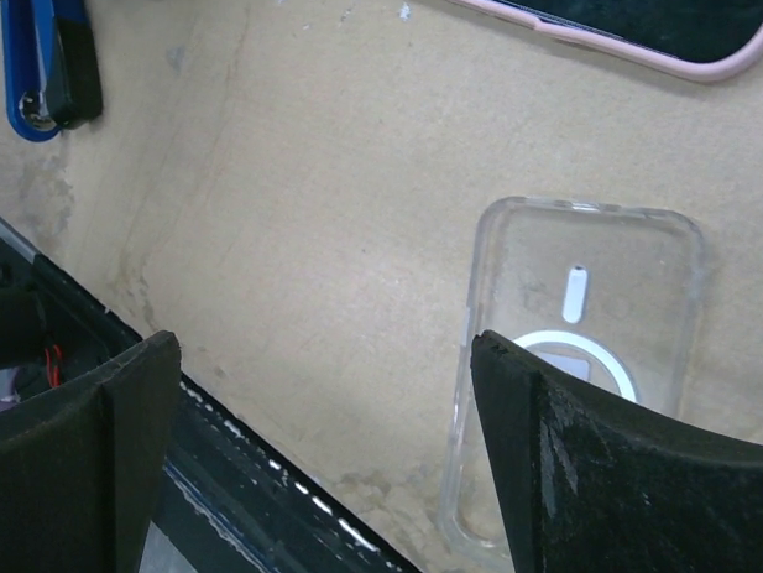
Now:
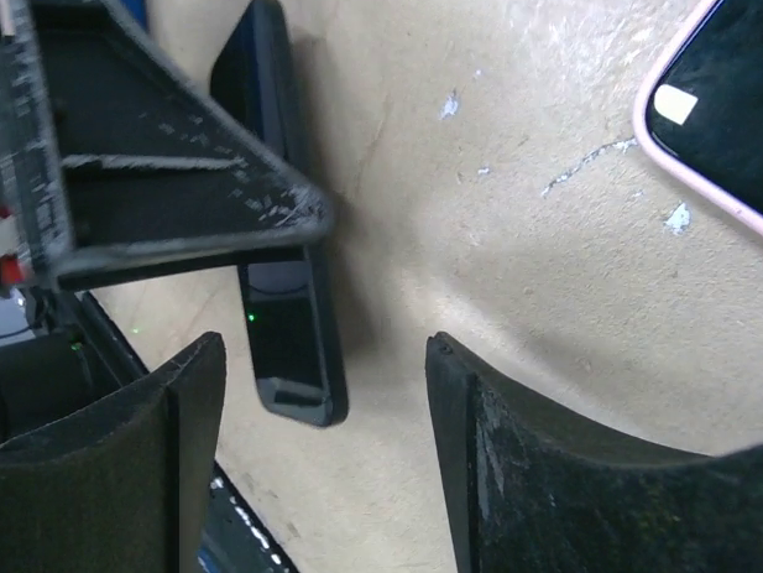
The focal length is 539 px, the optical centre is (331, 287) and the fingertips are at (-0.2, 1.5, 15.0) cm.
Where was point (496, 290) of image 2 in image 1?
[324, 99]
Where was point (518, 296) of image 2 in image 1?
[336, 97]
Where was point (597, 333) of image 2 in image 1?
[382, 100]
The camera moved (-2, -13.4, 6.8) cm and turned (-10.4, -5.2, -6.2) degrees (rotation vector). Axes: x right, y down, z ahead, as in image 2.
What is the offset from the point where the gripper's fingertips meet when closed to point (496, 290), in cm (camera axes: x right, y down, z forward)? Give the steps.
Match in image 1: (324, 99)
Lens distortion: small
Corrected for the turn = (324, 99) rotated by (10.4, 5.2, 6.2) degrees = (402, -18)
Shift in y = -18 − 290 = -308 px
Pixels from centre = -18 − 287 = -305 px
Depth = (focal length × move down − pixels from centre × move ahead) ÷ shift = (539 × (-13.4) − (-305) × 6.8) ÷ (-308) = (-7222.6 − (-2074)) ÷ (-308) = -5148.6 ÷ (-308) = 16.7 cm
Right of the camera = (x − centre x) × depth ÷ focal length = (496 − 331) × 16.7 ÷ 539 = 5.1 cm
Down from the camera = (y − centre y) × depth ÷ focal length = (290 − 287) × 16.7 ÷ 539 = 0.1 cm
From the fingertips = (right, down, depth) − fingertips = (5.1, 0.1, 16.7) − (-0.2, 1.5, 15.0) = (5.3, -1.4, 1.7) cm
Is that point where the fingertips would close? no
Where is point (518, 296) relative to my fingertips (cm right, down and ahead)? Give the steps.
Match in image 1: (336, 97)
Lens distortion: small
Corrected for the turn = (336, 97) rotated by (10.4, 5.2, 6.2) degrees = (416, -19)
Shift in y = -19 − 296 = -315 px
Pixels from centre = -19 − 287 = -306 px
Depth = (focal length × move down − pixels from centre × move ahead) ÷ shift = (539 × (-13.4) − (-306) × 6.8) ÷ (-315) = (-7222.6 − (-2080.8)) ÷ (-315) = -5141.8 ÷ (-315) = 16.3 cm
Right of the camera = (x − centre x) × depth ÷ focal length = (518 − 331) × 16.3 ÷ 539 = 5.7 cm
Down from the camera = (y − centre y) × depth ÷ focal length = (296 − 287) × 16.3 ÷ 539 = 0.3 cm
From the fingertips = (right, down, depth) − fingertips = (5.7, 0.3, 16.3) − (-0.2, 1.5, 15.0) = (5.9, -1.2, 1.3) cm
Is that point where the fingertips would close? no
